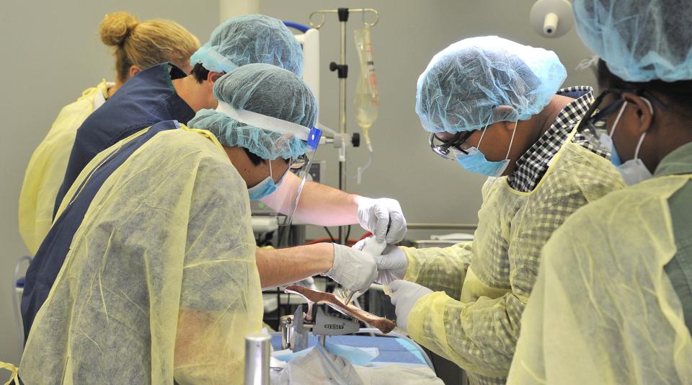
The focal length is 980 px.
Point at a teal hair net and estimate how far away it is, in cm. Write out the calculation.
Location: (485, 83)
Opposite edges: (416, 99), (563, 66)
Span in pixels = √((563 − 416)² + (99 − 66)²) = 151 px
Physical span ≈ 28.5 cm
Distance from the camera = focal length × physical span / span in pixels = 980 × 28.5 / 151 = 185.0 cm
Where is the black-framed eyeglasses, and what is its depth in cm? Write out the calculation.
Location: (613, 106)
Opposite edges: (577, 127), (650, 92)
Span in pixels = √((650 − 577)² + (127 − 92)²) = 81 px
Physical span ≈ 11.9 cm
Distance from the camera = focal length × physical span / span in pixels = 980 × 11.9 / 81 = 144.0 cm
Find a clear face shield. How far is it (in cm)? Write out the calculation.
Location: (294, 164)
Opposite edges: (264, 115), (297, 208)
Span in pixels = √((297 − 264)² + (208 − 115)²) = 99 px
Physical span ≈ 18.6 cm
Distance from the camera = focal length × physical span / span in pixels = 980 × 18.6 / 99 = 184.1 cm
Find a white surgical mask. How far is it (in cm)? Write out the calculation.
Location: (633, 164)
Opposite edges: (623, 103), (633, 184)
Span in pixels = √((633 − 623)² + (184 − 103)²) = 82 px
Physical span ≈ 11.8 cm
Distance from the camera = focal length × physical span / span in pixels = 980 × 11.8 / 82 = 141.0 cm
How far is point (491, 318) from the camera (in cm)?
179.2
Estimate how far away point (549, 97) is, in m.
1.859
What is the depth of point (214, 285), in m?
1.602
